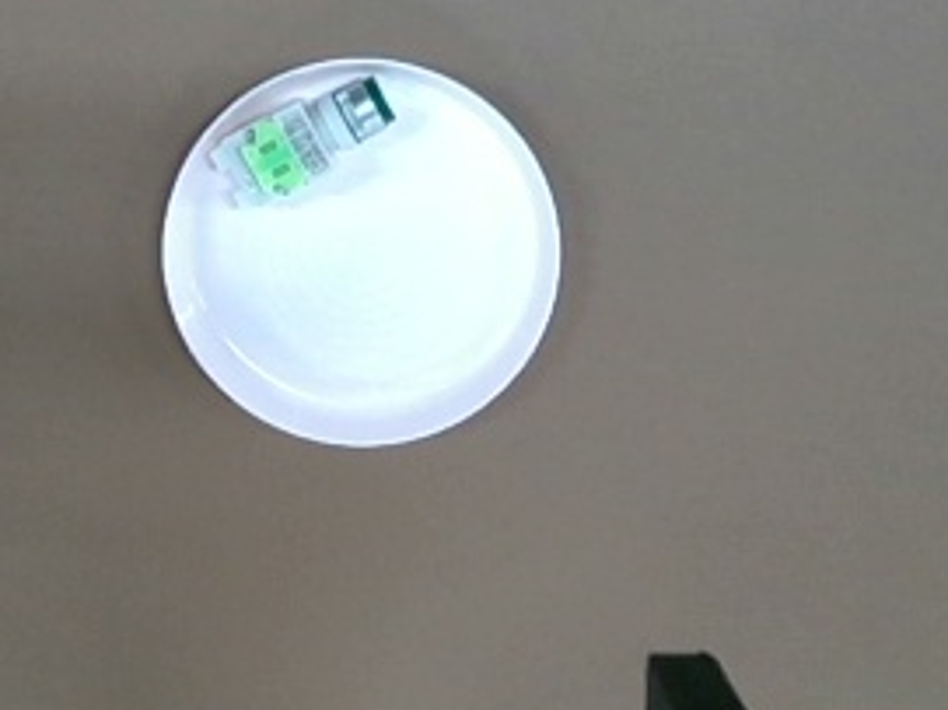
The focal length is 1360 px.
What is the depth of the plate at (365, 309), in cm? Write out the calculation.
Actual span ≈ 18.4 cm
Opposite edges: (162, 253), (557, 253)
Apparent span = 557 - 162 = 395 px
Depth = focal length * actual span / apparent span = 1360 * 18.4 / 395 = 63.4 cm
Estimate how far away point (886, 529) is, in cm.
66.1
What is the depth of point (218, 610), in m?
0.69
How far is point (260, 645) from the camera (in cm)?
68.8
